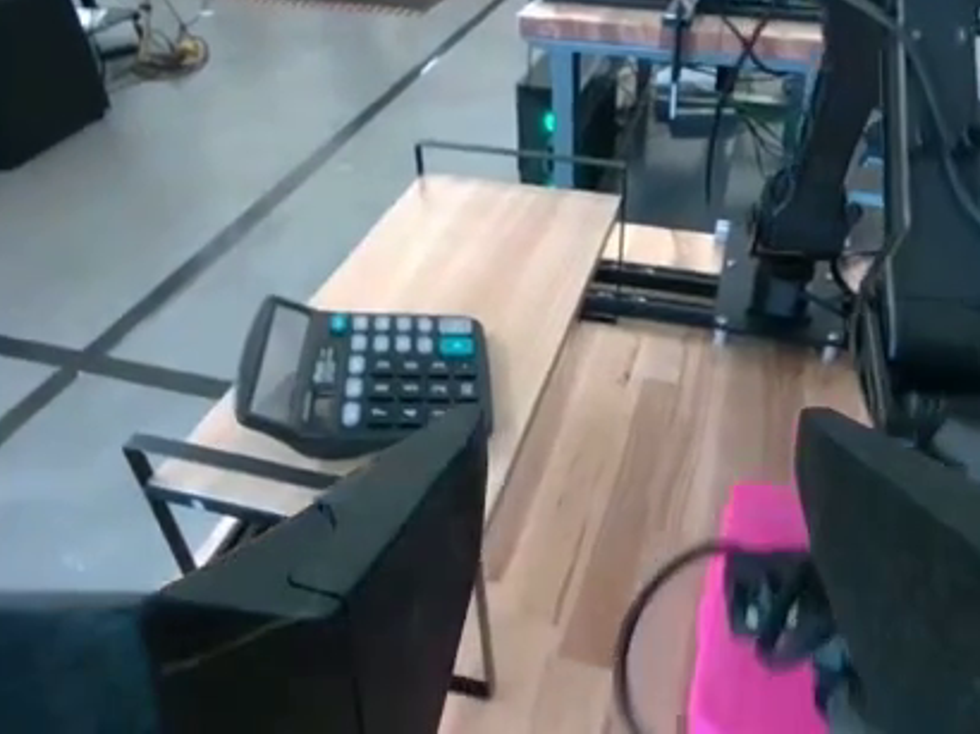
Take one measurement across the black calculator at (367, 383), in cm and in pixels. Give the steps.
Physical span ≈ 14.9 cm
Opposite edges: (239, 371), (488, 396)
Span in the image = √((488 - 239)² + (396 - 371)²) = 250 px
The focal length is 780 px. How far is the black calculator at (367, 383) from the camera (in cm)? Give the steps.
Distance = focal length × physical span / span in the image = 780 × 14.9 / 250 = 46.5 cm
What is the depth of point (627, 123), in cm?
286.5
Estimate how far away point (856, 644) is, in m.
0.089
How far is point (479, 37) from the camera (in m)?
4.462
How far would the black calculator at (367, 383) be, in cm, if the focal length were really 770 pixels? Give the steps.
Distance = focal length × physical span / span in the image = 770 × 14.9 / 250 = 45.9 cm
